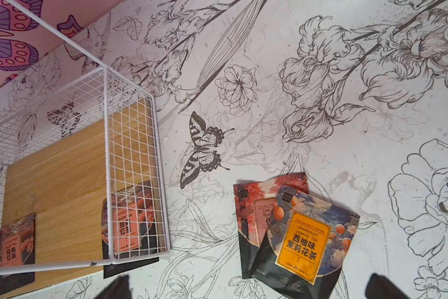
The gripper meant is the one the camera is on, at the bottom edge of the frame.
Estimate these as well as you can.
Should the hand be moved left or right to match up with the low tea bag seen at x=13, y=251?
left
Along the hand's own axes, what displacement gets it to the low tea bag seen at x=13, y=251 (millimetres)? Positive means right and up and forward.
(-335, -198, 199)
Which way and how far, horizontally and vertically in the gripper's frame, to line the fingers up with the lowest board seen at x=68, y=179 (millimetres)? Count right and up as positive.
(-262, -116)
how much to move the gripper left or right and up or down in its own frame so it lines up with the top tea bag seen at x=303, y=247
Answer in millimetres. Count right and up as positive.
(50, -98)
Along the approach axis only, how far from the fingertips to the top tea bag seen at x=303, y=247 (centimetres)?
11.4
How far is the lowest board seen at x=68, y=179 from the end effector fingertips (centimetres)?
37.8
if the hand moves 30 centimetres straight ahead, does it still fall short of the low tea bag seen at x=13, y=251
Nope.
